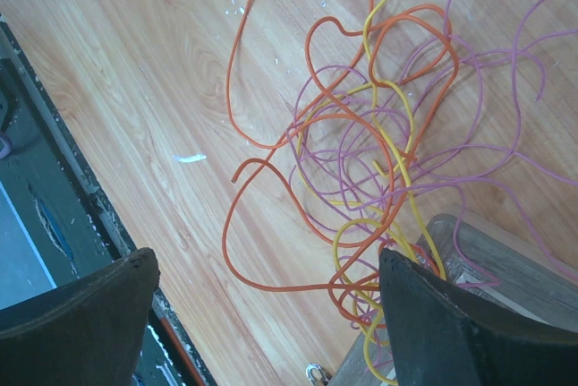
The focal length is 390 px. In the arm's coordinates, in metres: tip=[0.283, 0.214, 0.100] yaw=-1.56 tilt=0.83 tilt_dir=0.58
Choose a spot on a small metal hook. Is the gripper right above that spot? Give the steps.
Small metal hook: at (317, 376)
Where the gripper would land: (349, 215)
Offset right in the image ≈ -0.020 m
Offset up in the image ≈ -0.116 m
Image right, in the arm's axes = (cos(yaw), sin(yaw)) = (cos(-1.56), sin(-1.56)) = (0.011, -1.000)
Image up, in the arm's axes = (-sin(yaw), cos(yaw)) = (1.000, 0.011)
Move = offset right · image right + offset up · image up = -0.020 · (0.011, -1.000) + (-0.116) · (1.000, 0.011) = (-0.116, 0.019) m
Goal = tip + move = (0.283, 0.214) + (-0.116, 0.019) = (0.167, 0.233) m
Length of the move = √((-0.116)² + 0.019²) = 0.118 m
Lined up (within 0.02 m)? 0.118 ≥ 0.02, so no
